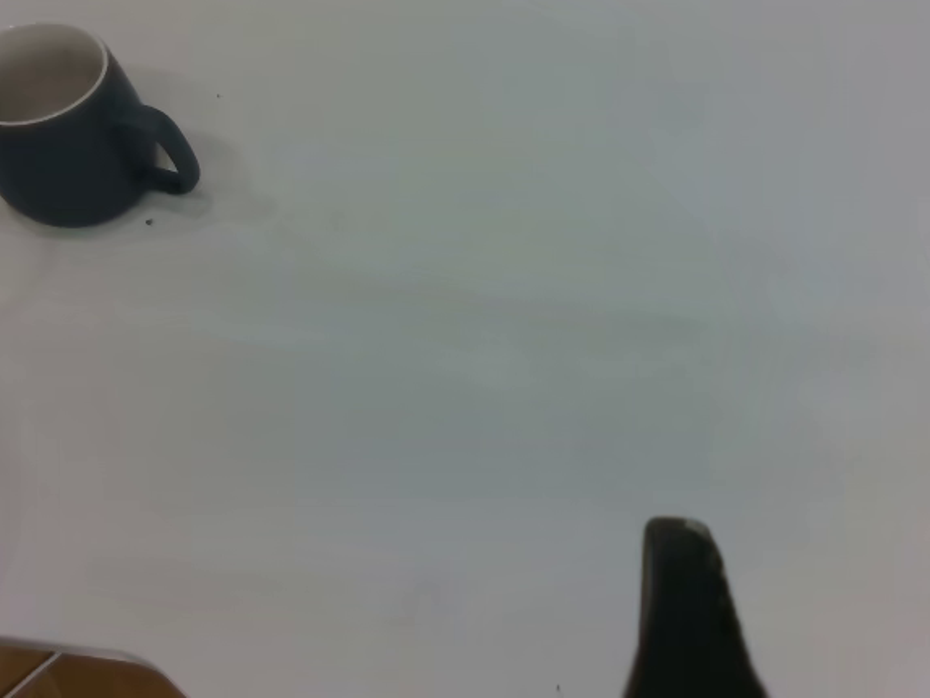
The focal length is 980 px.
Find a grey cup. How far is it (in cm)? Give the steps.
Position in the image: (57, 146)
Edges: (39, 22), (110, 219)
Size in pixels = sqrt((110 - 39)^2 + (219 - 22)^2) = 209 px
Physical size ≈ 10.8 cm
Depth = focal length * physical size / size in pixels = 980 * 10.8 / 209 = 50.6 cm
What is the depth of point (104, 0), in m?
0.65
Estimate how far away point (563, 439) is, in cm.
49.4
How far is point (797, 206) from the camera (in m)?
0.57
